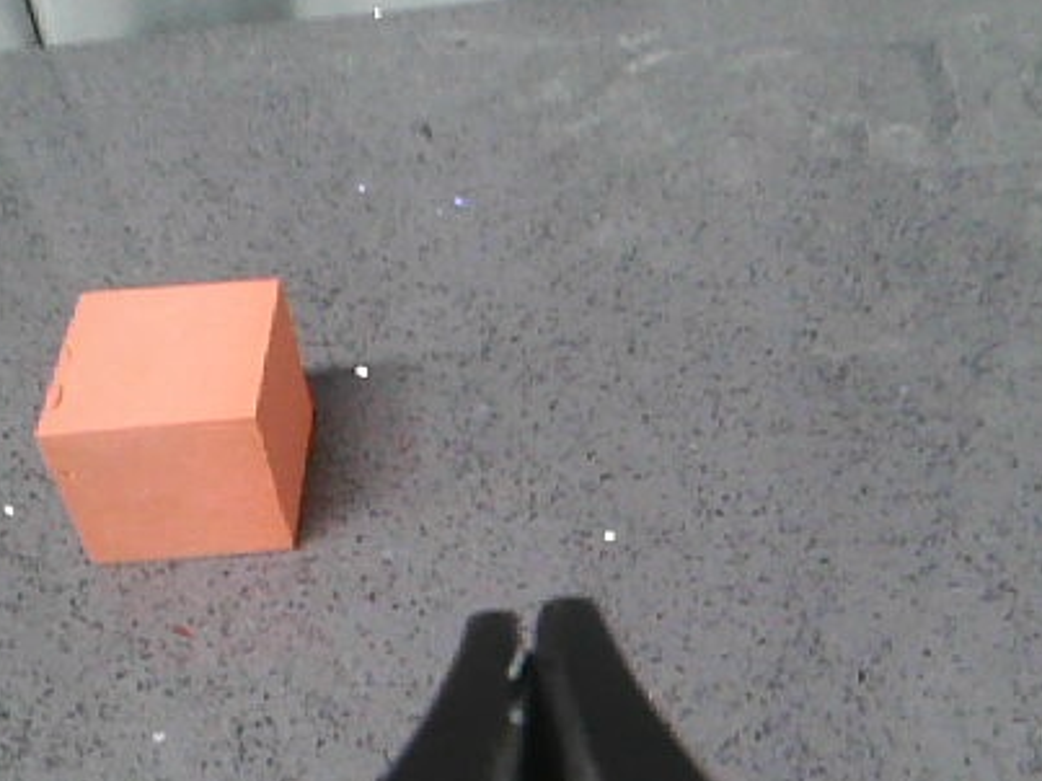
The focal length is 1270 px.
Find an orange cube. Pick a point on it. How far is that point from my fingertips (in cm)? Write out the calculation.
Where the fingertips would meet: at (562, 705), depth: about 11.7 cm
Orange cube: at (179, 409), depth: about 34.9 cm
Ahead = object depth - fingertip depth = 34.9 - 11.7 = 23.2 cm
Right of the fingertips: about -9.9 cm
Down from the fingertips: about -1.7 cm
Total distance = sqrt(ahead^2 + right^2 + down^2) = sqrt(23.2^2 + (-9.9)^2 + (-1.7)^2) = 25.3 cm
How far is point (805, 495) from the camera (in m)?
0.390
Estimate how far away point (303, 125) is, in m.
0.559
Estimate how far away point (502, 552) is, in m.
0.382
